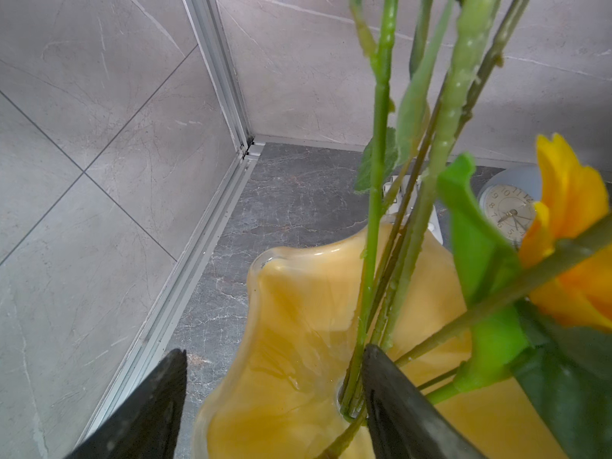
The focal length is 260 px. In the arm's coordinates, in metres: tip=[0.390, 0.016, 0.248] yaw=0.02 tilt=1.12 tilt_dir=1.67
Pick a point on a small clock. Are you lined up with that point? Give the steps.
Small clock: pixel (511, 211)
Spot straight below the gripper: (310, 403)
Gap right in the image: about 0.243 m
Gap up in the image: about 0.161 m
Image right, in the arm's axes = (cos(yaw), sin(yaw)) = (cos(0.02), sin(0.02)) = (1.000, 0.020)
Image up, in the arm's axes = (-sin(yaw), cos(yaw)) = (-0.020, 1.000)
Move = gap right * image right + gap up * image up = 0.243 * (1.000, 0.020) + 0.161 * (-0.020, 1.000) = (0.240, 0.166) m
Target = tip + move = (0.390, 0.016) + (0.240, 0.166) = (0.630, 0.182) m
Length of the move = sqrt(0.240^2 + 0.166^2) = 0.292 m
Lined up (within 0.02 m)? 0.292 >= 0.02, so no
